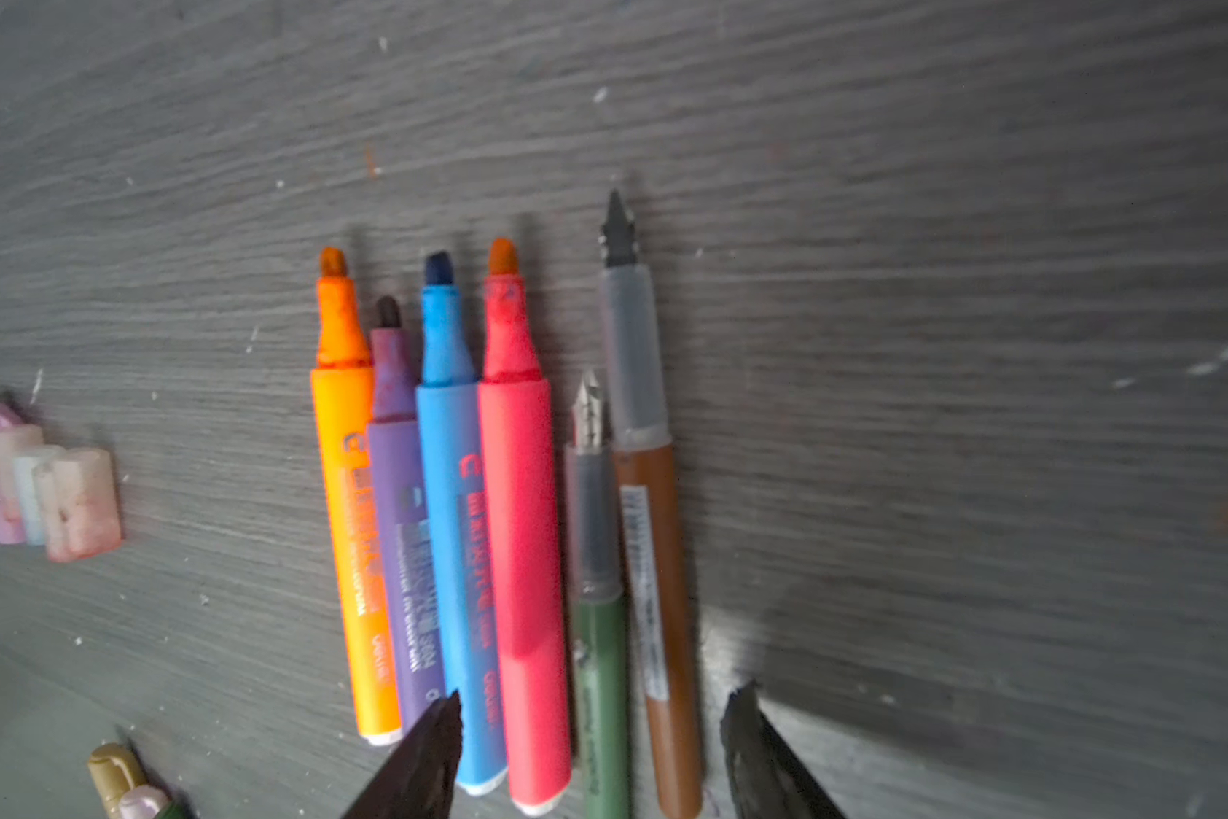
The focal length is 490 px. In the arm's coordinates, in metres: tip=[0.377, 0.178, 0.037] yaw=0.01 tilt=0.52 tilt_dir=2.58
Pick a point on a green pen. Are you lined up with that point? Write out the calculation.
Green pen: at (593, 545)
Going straight down, the gripper lands at: (616, 680)
Error right in the image ≈ -0.006 m
Error up in the image ≈ 0.028 m
Image right, in the arm's axes = (cos(yaw), sin(yaw)) = (cos(0.01), sin(0.01)) = (1.000, 0.010)
Image up, in the arm's axes = (-sin(yaw), cos(yaw)) = (-0.010, 1.000)
Move = error right · image right + error up · image up = -0.006 · (1.000, 0.010) + 0.028 · (-0.010, 1.000) = (-0.006, 0.028) m
Goal = tip + move = (0.377, 0.178) + (-0.006, 0.028) = (0.371, 0.206) m
Distance to move = √((-0.006)² + 0.028²) = 0.029 m
Lined up (within 0.02 m)? 0.029 ≥ 0.02, so no
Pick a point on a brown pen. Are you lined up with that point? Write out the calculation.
Brown pen: at (642, 442)
Going straight down, the gripper lands at: (616, 680)
Error right in the image ≈ 0.005 m
Error up in the image ≈ 0.050 m
Image right, in the arm's axes = (cos(yaw), sin(yaw)) = (cos(0.01), sin(0.01)) = (1.000, 0.010)
Image up, in the arm's axes = (-sin(yaw), cos(yaw)) = (-0.010, 1.000)
Move = error right · image right + error up · image up = 0.005 · (1.000, 0.010) + 0.050 · (-0.010, 1.000) = (0.005, 0.050) m
Goal = tip + move = (0.377, 0.178) + (0.005, 0.050) = (0.382, 0.228) m
Distance to move = √(0.005² + 0.050²) = 0.050 m
Lined up (within 0.02 m)? 0.050 ≥ 0.02, so no
